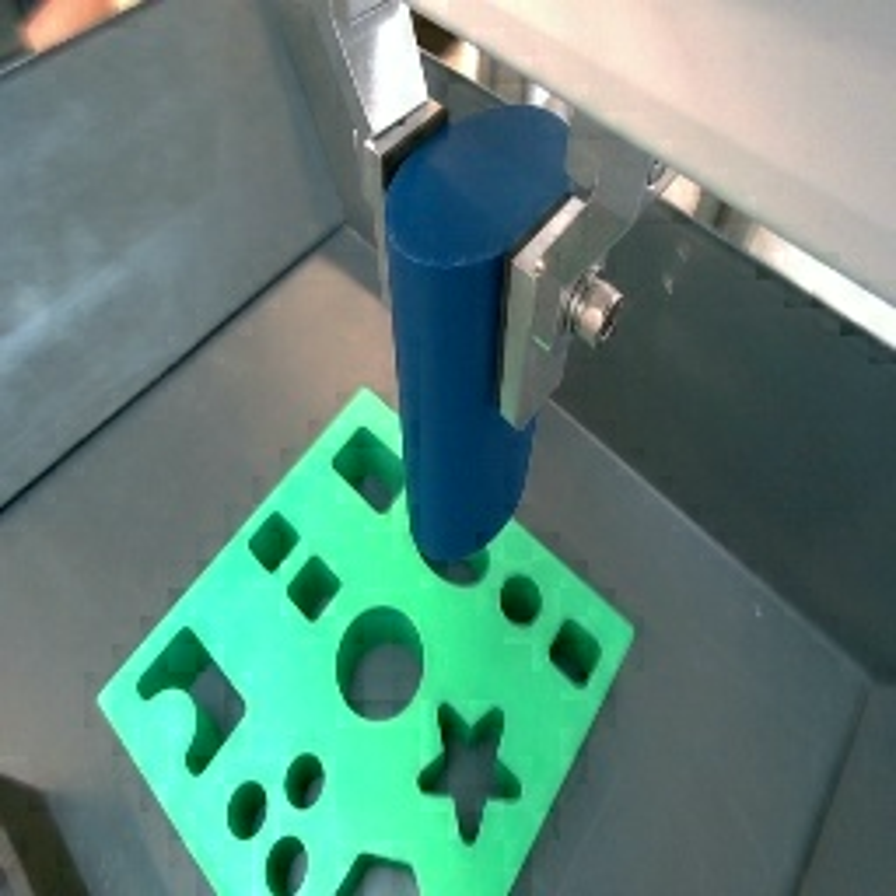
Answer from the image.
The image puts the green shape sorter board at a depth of 31.4 cm.
